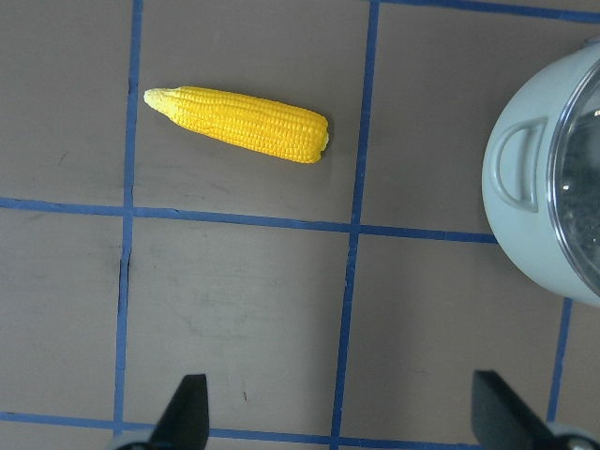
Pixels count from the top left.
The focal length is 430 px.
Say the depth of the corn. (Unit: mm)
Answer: 405 mm.
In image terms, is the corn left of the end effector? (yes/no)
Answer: Yes.
